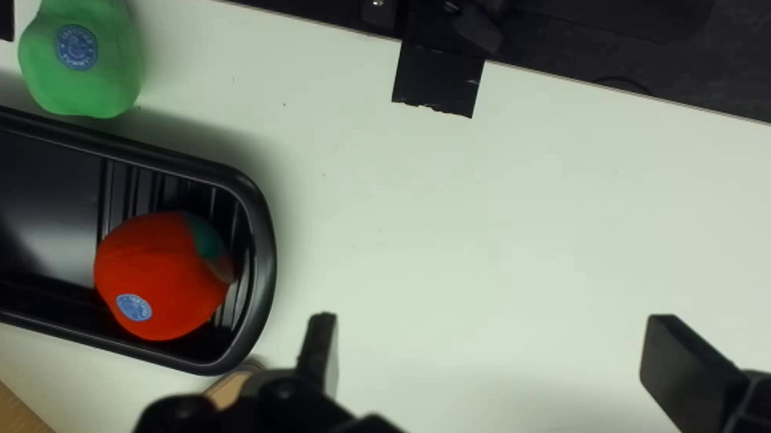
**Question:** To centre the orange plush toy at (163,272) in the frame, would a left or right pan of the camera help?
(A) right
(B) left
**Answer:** B

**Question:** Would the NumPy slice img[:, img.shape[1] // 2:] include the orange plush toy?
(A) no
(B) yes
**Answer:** A

